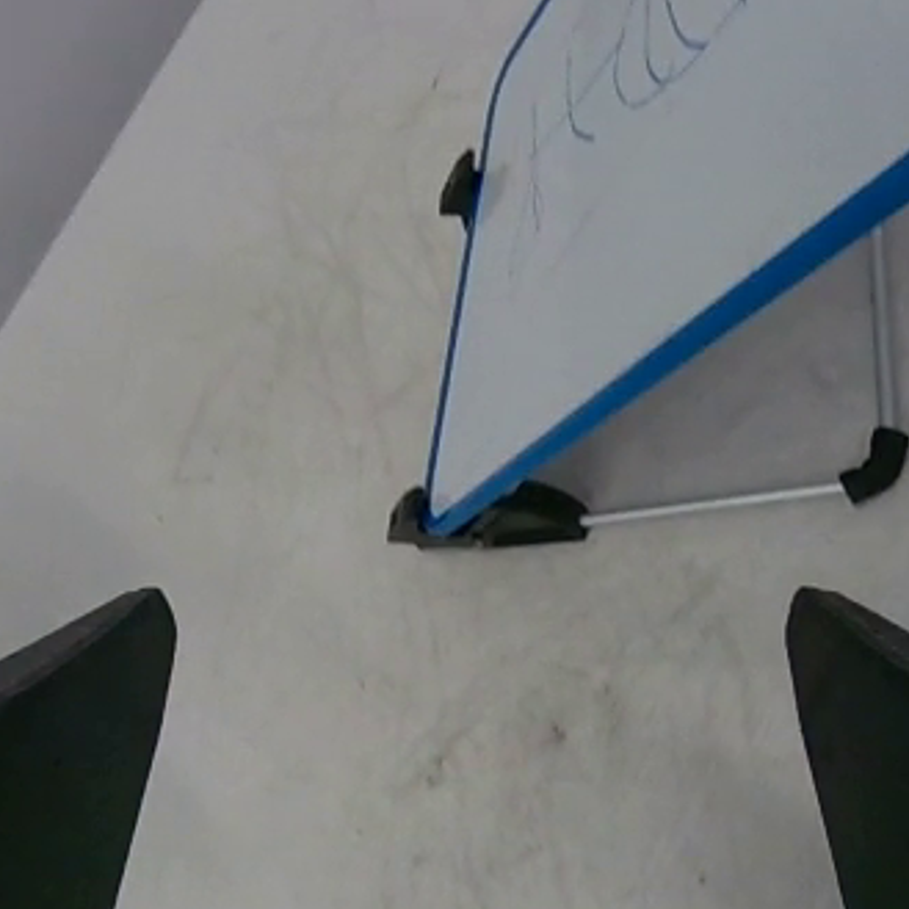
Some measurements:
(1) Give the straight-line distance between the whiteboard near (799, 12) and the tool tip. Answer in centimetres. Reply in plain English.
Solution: Close to 14.9 cm.
